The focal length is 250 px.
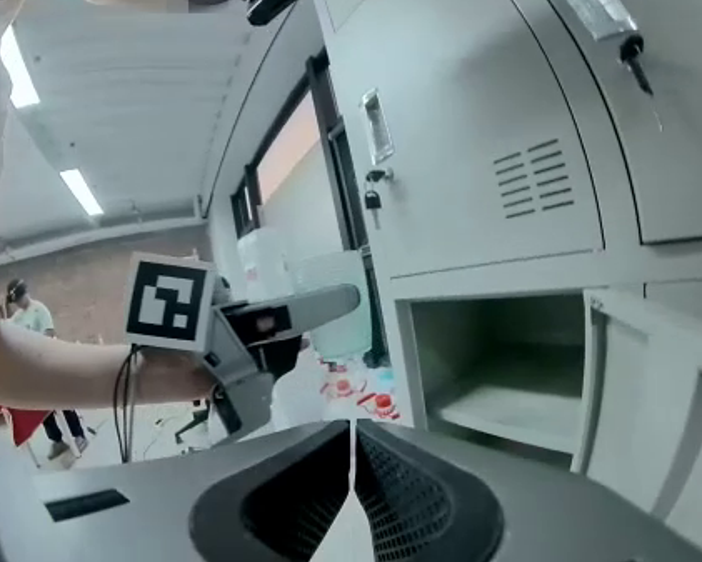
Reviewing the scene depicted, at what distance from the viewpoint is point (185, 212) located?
3799 millimetres

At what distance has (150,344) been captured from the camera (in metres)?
0.14

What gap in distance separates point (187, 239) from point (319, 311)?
457.4 cm

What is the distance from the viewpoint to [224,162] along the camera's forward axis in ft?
8.72

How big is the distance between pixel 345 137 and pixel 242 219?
2.57 meters

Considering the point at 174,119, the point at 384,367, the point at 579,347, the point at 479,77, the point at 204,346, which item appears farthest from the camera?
the point at 174,119

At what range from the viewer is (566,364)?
0.40m

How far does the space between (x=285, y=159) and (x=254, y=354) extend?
91.57 inches

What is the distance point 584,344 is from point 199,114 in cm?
313.9

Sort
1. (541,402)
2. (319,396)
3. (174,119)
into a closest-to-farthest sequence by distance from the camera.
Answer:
(541,402), (319,396), (174,119)

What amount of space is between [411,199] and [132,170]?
147.56 inches

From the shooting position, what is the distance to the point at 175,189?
3291mm

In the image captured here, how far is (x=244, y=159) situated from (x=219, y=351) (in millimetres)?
3116

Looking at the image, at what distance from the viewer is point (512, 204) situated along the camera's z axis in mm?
214

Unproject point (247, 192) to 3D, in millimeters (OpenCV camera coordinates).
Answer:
(-1254, -1083, 2881)

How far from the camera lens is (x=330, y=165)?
148.9 centimetres

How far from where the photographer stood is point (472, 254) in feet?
0.85

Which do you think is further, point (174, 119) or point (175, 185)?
point (175, 185)

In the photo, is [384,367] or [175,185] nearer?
[384,367]

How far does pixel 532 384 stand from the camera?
0.38 m

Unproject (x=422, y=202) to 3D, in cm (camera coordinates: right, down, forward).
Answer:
(8.7, -9.6, 29.7)

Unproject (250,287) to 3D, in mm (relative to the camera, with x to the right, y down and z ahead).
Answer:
(-557, 34, 1351)

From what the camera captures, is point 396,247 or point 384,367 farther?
point 384,367
